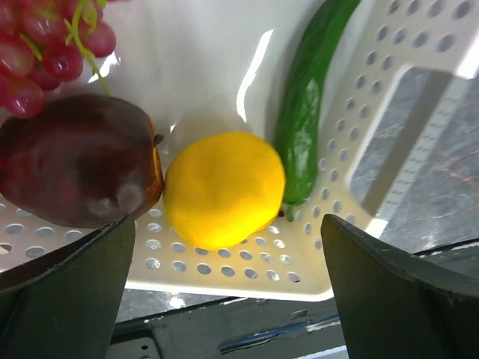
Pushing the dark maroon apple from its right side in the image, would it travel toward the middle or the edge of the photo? the edge
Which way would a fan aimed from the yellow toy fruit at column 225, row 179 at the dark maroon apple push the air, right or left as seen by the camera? left
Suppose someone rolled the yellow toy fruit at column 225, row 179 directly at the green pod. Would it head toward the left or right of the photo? right
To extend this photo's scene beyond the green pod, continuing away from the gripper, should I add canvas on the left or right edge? right
